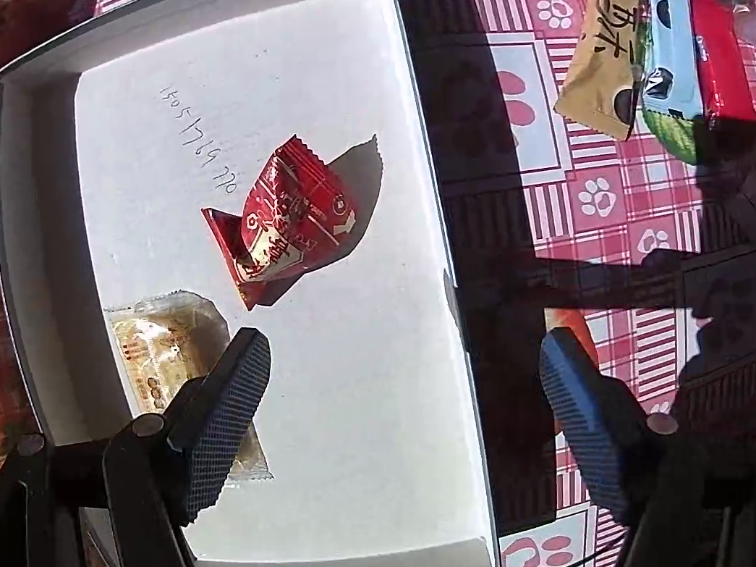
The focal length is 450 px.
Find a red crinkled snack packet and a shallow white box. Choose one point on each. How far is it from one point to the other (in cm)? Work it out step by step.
Red crinkled snack packet: at (299, 213), depth ~ 17.1 cm
Shallow white box: at (376, 501), depth ~ 18.6 cm
Offset in the image plane ~ 14.2 cm
Depth offset = 18.6 - 17.1 = 1.5 cm
Total distance = sqrt(offset in the image plane**2 + depth offset**2) = sqrt(14.2**2 + 1.5**2) = 14.3 cm
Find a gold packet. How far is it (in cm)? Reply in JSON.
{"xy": [597, 95], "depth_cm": 19.6}
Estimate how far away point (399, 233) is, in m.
0.189
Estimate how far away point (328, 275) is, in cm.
18.7
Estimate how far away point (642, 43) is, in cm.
19.5
